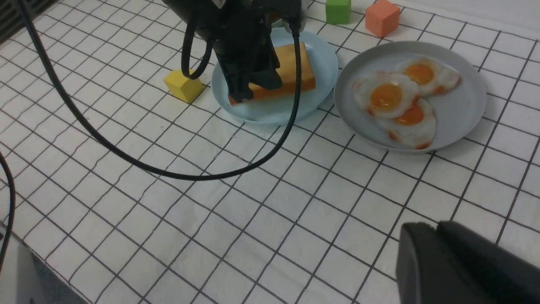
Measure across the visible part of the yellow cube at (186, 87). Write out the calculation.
Physical size ≈ 5.3 cm
Edge pixels: (165, 77), (199, 94)
Size in pixels = √((199 - 165)² + (94 - 77)²) = 38 px
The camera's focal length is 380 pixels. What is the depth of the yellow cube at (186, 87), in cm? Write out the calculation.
Depth = focal length × physical size / size in pixels = 380 × 5.3 / 38 = 53.0 cm
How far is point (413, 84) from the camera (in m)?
0.502
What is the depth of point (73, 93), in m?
0.629
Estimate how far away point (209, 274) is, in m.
0.427
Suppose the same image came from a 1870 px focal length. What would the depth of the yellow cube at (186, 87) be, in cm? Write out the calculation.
Depth = focal length × physical size / size in pixels = 1870 × 5.3 / 38 = 260.8 cm
